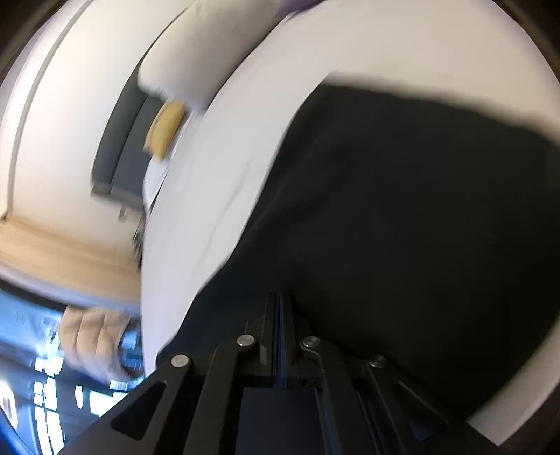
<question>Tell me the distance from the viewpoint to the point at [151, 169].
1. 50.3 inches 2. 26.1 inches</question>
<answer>1. 50.3 inches</answer>
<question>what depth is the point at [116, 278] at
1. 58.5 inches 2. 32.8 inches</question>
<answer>1. 58.5 inches</answer>
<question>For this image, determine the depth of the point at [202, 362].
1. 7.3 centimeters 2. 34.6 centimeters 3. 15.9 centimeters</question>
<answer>1. 7.3 centimeters</answer>
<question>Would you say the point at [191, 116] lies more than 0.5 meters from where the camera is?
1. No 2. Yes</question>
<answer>2. Yes</answer>
